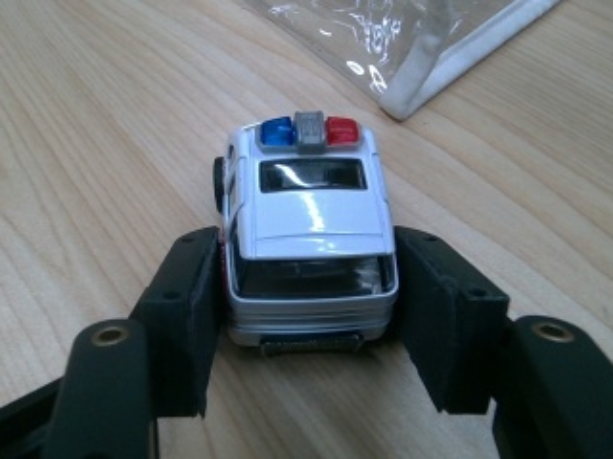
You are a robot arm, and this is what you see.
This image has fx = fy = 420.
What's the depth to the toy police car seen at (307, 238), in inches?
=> 3.1
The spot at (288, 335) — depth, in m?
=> 0.083
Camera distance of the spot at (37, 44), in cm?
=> 15.2
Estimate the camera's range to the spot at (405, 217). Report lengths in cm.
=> 12.7
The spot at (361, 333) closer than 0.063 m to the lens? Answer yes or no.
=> No.
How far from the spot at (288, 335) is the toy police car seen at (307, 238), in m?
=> 0.020
